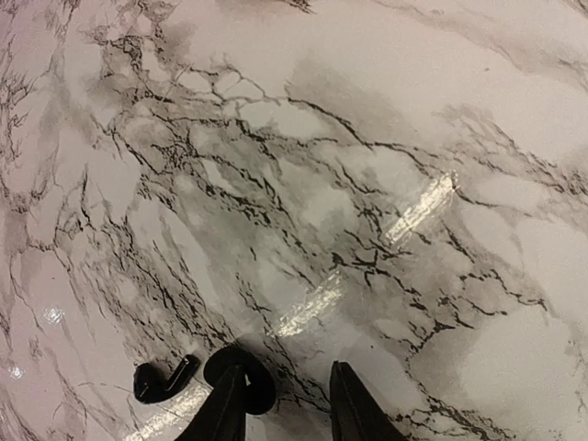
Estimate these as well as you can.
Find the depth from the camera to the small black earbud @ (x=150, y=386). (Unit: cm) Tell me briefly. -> The camera is 10.8 cm from the small black earbud @ (x=150, y=386).
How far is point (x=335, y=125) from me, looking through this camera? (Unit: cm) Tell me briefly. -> I'd estimate 11.0 cm.
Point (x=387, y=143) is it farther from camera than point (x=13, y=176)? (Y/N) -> N.
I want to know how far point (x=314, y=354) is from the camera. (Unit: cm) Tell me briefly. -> Roughly 10.1 cm from the viewpoint.
